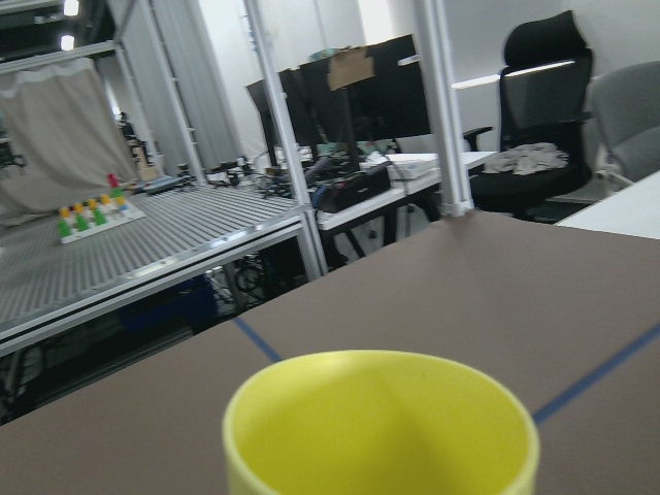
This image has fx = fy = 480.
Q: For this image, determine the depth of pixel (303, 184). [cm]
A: Pixel (303, 184) sits about 102.1cm away.
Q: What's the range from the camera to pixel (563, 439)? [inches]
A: Pixel (563, 439) sits about 12.7in away.
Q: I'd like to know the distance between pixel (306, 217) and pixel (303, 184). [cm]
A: About 7.2cm, straight-line.
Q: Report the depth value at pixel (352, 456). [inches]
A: Roughly 5.9in from the viewpoint.
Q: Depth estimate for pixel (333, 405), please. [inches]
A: Looks like 5.9in.
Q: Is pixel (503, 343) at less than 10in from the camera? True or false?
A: False.
